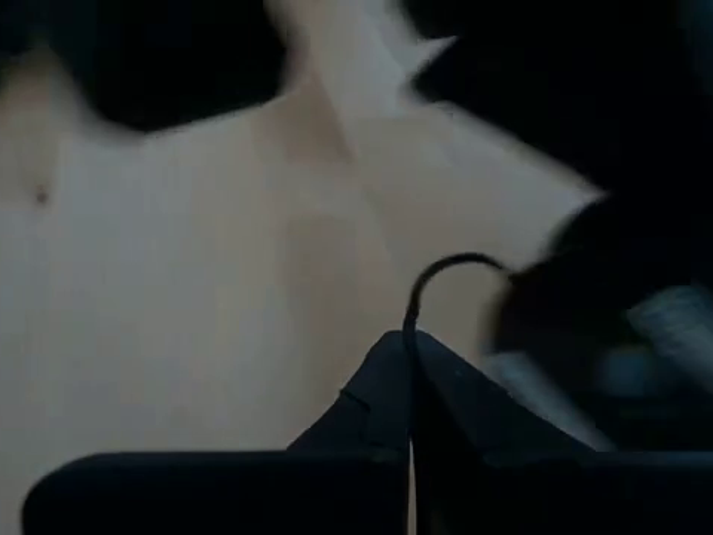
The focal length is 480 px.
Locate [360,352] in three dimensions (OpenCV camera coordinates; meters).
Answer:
(0.001, 0.030, 0.168)

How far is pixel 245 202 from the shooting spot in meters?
0.205

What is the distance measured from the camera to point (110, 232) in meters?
0.194

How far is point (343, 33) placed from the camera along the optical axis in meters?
0.280

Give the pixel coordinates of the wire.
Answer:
(416, 294)

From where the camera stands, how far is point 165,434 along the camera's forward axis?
15.0cm

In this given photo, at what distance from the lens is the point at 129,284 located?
18.1 centimetres

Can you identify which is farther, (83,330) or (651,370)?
(83,330)

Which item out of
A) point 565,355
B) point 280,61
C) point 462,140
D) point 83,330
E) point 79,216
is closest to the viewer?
point 280,61

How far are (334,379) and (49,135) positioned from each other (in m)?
0.180

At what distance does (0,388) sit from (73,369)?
0.074ft

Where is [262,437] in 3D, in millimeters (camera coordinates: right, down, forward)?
(-29, 53, 150)

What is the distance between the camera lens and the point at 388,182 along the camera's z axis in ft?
0.701

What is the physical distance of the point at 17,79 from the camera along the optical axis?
24.8 cm

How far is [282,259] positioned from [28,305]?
9.3 cm

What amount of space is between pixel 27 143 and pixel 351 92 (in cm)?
15.5

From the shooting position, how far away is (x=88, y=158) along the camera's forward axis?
0.217m

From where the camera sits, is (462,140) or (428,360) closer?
(428,360)
